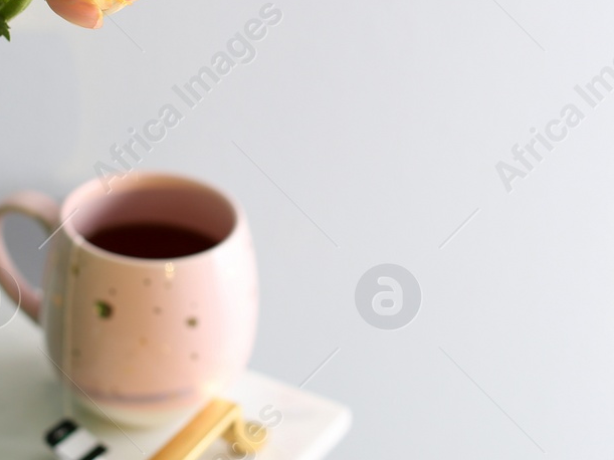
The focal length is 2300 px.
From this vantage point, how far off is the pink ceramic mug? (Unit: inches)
About 39.6 in.
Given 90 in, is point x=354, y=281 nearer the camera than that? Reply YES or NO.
YES.
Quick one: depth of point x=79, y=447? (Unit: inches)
About 41.0 in.
